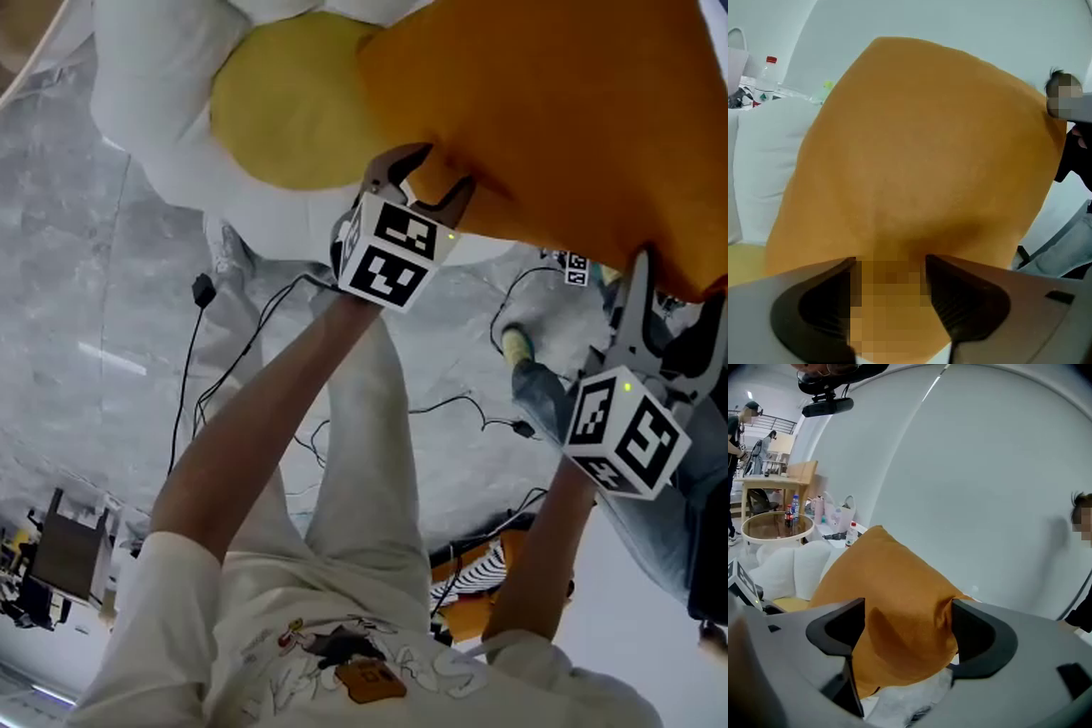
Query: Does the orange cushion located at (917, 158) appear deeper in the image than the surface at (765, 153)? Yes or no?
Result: no
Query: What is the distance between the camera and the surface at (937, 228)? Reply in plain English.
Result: It's 0.096 m away.
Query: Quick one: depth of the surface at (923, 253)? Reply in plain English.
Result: The surface at (923, 253) sits about 0.092 m away.
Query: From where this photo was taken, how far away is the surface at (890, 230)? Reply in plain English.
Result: Roughly 0.094 m.
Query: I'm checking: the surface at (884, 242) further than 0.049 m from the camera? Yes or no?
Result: yes
